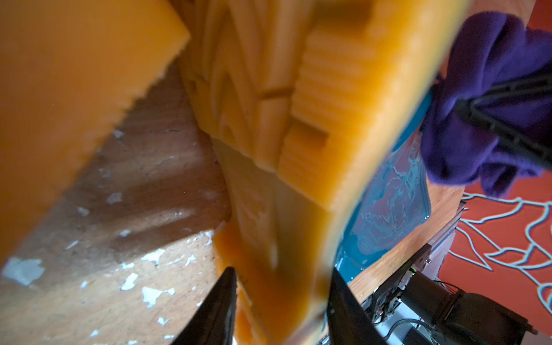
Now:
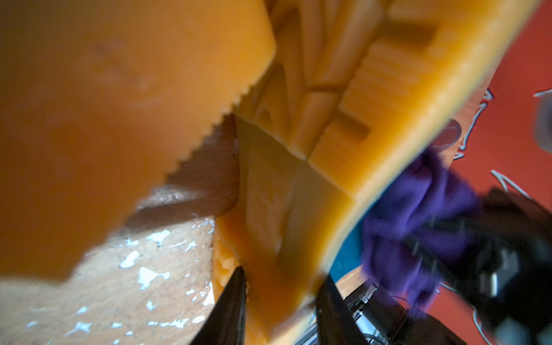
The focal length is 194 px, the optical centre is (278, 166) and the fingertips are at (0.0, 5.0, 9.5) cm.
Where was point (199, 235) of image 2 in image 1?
[196, 249]
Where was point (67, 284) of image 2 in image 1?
[73, 313]
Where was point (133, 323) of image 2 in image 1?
[148, 339]
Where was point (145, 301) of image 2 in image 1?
[155, 317]
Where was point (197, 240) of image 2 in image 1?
[196, 253]
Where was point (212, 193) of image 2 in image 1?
[200, 205]
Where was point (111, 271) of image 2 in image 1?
[113, 295]
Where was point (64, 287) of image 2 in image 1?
[71, 315]
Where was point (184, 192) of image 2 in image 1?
[170, 209]
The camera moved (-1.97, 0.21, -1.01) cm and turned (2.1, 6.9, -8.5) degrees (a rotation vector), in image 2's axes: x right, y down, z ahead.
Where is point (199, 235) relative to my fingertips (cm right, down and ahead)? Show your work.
Match in image 1: (196, 249)
Lens distortion: small
Without the rotation = (196, 249) rotated by (-2.1, -6.9, 8.5) degrees = (152, 247)
Disparity in x = 152 − 199 = -47 px
Pixels from centre = 152 − 278 = -126 px
Depth = (focal length × move right − pixels from centre × move ahead) / disparity = (194 × (-1.97) − (-126) × (-1.01)) / (-47) = (-382.18 − 127.26) / (-47) = -509.44 / (-47) = 10.8 cm
Right of the camera ≈ -4.5 cm
Down from the camera ≈ 3.6 cm
Offset = (right, down, depth) − fingertips = (-4.5, 3.6, 10.8) − (0.0, 5.0, 9.5) = (-4.5, -1.4, 1.3) cm
Between the fingers? no
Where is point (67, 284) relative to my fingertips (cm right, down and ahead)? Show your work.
Match in image 1: (73, 313)
Lens distortion: small
Without the rotation = (73, 313) rotated by (-2.1, -6.9, 8.5) degrees = (-17, 310)
Disparity in x = -17 − 67 = -84 px
Pixels from centre = -17 − 278 = -295 px
Depth = (focal length × move right − pixels from centre × move ahead) / disparity = (194 × (-1.97) − (-295) × (-1.01)) / (-84) = (-382.18 − 297.95) / (-84) = -680.13 / (-84) = 8.1 cm
Right of the camera ≈ -8.9 cm
Down from the camera ≈ 4.6 cm
Offset = (right, down, depth) − fingertips = (-8.9, 4.6, 8.1) − (0.0, 5.0, 9.5) = (-8.9, -0.4, -1.4) cm
Between the fingers? no
